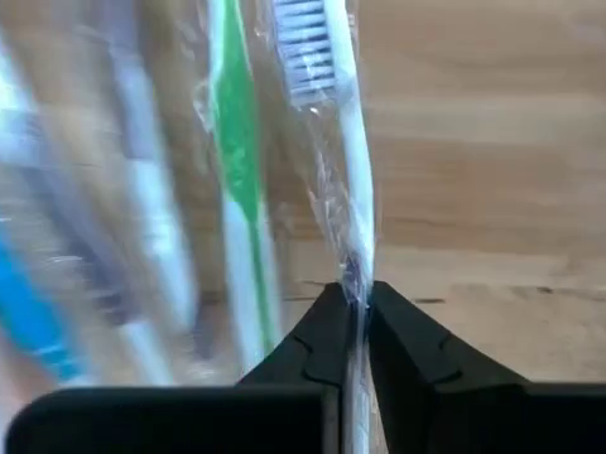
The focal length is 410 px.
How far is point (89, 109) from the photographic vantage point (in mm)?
113

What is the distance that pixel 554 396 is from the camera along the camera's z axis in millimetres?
33

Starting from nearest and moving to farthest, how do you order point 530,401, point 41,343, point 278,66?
point 530,401, point 278,66, point 41,343

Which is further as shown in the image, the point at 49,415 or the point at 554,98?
the point at 554,98

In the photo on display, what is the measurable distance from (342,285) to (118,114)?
3.03 inches

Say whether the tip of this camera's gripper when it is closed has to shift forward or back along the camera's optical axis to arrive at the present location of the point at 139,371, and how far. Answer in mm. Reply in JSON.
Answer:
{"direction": "forward", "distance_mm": 25}

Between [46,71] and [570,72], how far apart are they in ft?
0.466

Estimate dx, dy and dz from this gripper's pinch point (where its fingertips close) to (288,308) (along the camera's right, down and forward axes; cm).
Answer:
(-2.0, 0.7, 1.8)

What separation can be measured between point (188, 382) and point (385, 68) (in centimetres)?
11.3

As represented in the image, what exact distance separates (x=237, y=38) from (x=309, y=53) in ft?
0.062

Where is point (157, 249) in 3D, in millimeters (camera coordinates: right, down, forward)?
(-44, 7, 124)

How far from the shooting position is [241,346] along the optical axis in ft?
0.425

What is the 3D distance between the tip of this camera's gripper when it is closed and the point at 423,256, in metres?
0.026

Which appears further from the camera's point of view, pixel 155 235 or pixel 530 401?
pixel 155 235

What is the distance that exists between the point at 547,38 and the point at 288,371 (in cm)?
11.0

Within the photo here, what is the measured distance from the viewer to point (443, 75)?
0.358 feet

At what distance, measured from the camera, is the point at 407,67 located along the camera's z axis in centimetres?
10.9

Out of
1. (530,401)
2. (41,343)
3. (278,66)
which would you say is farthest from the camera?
(41,343)

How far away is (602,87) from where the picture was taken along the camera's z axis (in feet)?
0.360

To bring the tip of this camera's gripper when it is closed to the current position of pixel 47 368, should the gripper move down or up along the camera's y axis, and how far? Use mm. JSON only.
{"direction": "down", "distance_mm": 27}

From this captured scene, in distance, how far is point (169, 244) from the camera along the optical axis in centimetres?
12.4

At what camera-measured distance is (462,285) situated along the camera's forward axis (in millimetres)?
124

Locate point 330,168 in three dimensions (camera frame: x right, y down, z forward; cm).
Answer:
(0.8, -1.6, 11.1)

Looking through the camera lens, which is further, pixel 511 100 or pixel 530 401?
pixel 511 100

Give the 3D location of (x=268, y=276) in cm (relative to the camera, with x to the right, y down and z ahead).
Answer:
(-1.0, 1.5, 12.4)

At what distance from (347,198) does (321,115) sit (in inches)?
0.92

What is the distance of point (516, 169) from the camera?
11.5 cm
